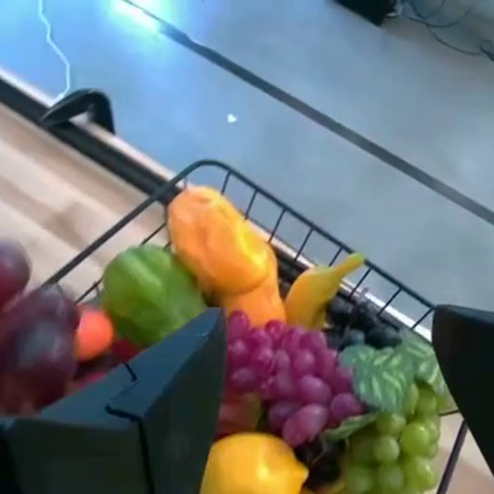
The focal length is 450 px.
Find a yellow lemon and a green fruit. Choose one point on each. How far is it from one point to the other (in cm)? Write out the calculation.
Yellow lemon: pixel (253, 467), depth ≈ 25.9 cm
Green fruit: pixel (415, 439), depth ≈ 27.8 cm
Gap across the image ≈ 10.0 cm
Depth gap = 27.8 - 25.9 = 1.9 cm
Distance = √(gap across the image² + depth gap²) = √(10.0² + 1.9²) = 10.2 cm
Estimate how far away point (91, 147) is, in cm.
49.1
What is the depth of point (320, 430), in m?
0.268
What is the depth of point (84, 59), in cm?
180.4
